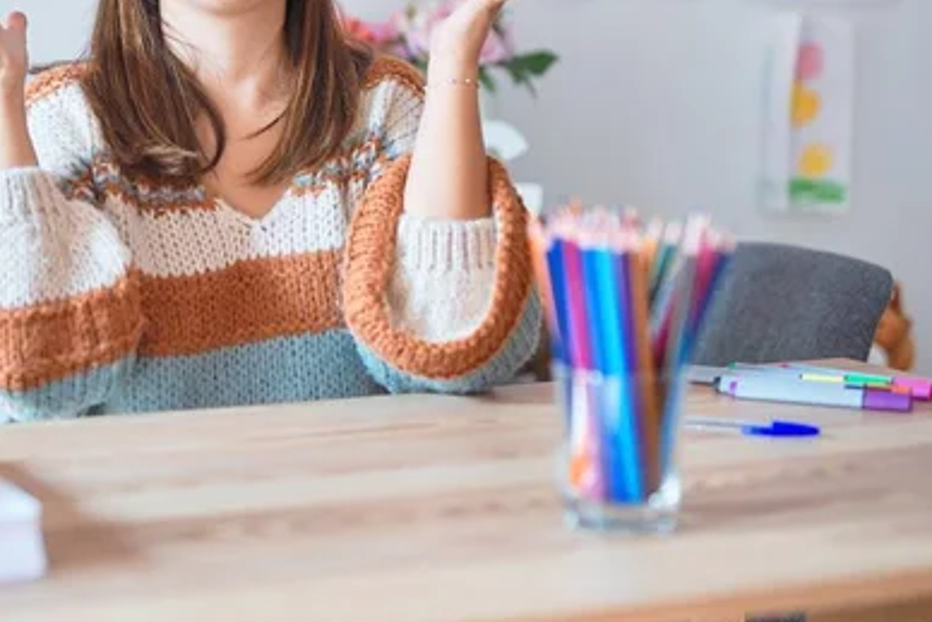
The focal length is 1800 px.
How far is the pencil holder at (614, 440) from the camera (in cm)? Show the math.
Edges: (618, 379), (618, 532)
Actual size ≈ 7.3 cm
Size in the image = 532 - 379 = 153 px
Depth = focal length × actual size / size in the image = 1800 × 7.3 / 153 = 85.9 cm
